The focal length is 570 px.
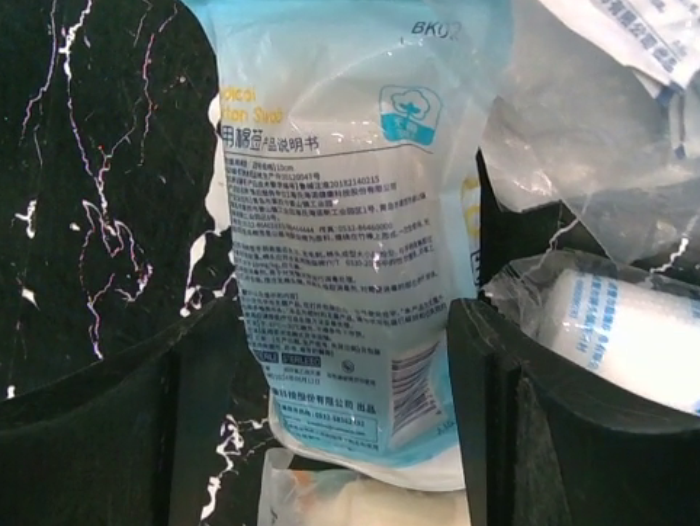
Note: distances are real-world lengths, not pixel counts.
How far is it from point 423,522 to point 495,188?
108 millimetres

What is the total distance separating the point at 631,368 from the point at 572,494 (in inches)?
3.23

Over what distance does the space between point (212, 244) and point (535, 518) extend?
0.140 meters

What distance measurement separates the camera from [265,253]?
5.96 inches

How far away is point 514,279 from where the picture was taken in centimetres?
16.2

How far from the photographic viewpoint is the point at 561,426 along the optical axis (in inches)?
2.56

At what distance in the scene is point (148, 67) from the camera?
0.171 meters

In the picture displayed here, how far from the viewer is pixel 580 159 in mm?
141

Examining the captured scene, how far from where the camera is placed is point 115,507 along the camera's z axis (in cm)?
7.7

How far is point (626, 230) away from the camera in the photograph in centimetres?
14.6

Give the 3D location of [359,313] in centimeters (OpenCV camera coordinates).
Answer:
(0.3, 1.3, 14.7)

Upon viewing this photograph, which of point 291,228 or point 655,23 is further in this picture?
point 291,228

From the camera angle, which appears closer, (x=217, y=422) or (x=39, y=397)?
(x=39, y=397)

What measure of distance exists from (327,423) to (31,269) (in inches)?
5.29

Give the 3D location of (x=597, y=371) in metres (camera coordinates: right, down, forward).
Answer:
(0.059, 0.026, 0.135)

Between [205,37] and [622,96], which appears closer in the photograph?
[622,96]

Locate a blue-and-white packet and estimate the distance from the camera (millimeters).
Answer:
[344, 211], 136 millimeters

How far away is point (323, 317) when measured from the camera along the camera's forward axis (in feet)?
0.502
